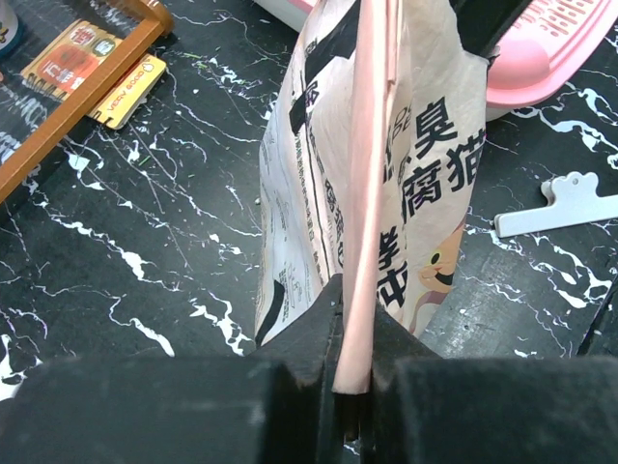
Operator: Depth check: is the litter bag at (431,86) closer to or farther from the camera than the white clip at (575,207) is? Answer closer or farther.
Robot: closer
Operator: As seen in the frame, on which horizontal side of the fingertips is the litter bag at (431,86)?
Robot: right
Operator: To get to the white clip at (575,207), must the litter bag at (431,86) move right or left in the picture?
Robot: right
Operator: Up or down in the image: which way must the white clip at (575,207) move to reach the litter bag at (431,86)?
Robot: up
